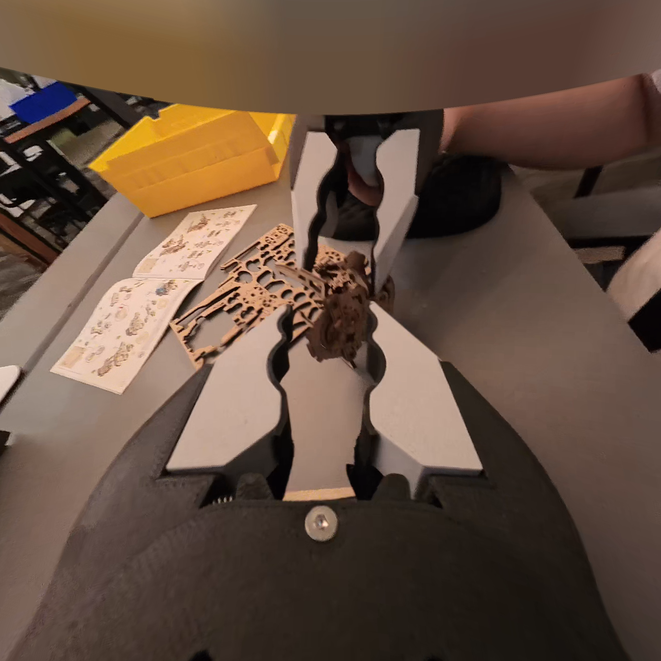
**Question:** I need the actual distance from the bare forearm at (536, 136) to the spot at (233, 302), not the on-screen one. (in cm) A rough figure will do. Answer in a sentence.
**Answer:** distance from the bare forearm at (536, 136) to the spot at (233, 302) is roughly 32cm

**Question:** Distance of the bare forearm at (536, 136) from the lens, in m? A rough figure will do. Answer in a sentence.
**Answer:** The distance between the lens and the bare forearm at (536, 136) is 0.24m.

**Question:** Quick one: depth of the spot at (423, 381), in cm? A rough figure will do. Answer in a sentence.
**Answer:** From where the picture was taken, the spot at (423, 381) is about 9cm away.

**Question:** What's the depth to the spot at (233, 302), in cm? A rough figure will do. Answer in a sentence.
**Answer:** The spot at (233, 302) has a depth from the camera of 30cm.

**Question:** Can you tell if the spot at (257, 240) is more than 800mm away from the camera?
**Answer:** Nope

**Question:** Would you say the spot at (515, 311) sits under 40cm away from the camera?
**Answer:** Yep

